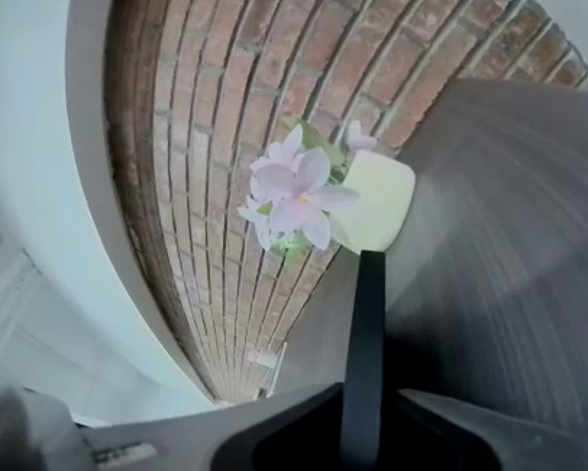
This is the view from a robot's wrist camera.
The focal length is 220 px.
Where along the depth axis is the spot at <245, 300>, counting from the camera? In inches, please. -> roughly 32.9 inches
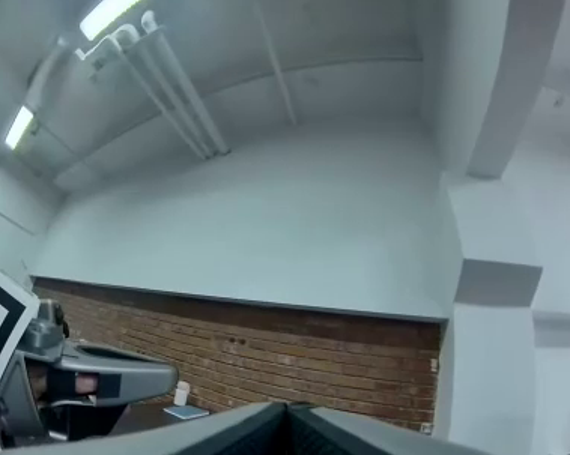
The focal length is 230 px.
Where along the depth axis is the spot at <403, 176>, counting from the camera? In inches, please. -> roughly 55.7 inches
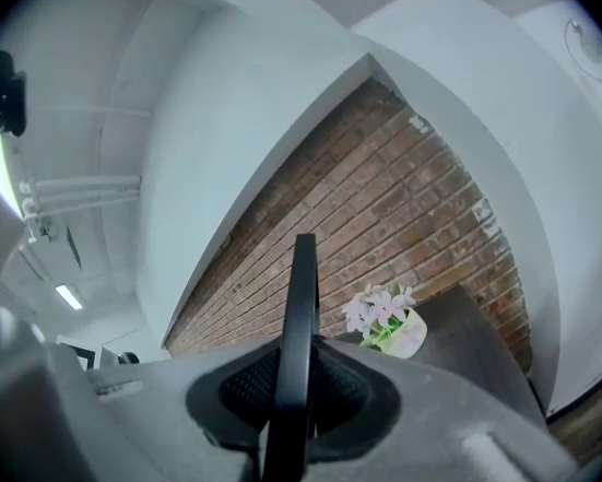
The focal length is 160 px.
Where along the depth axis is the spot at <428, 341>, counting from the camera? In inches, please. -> roughly 11.3 inches
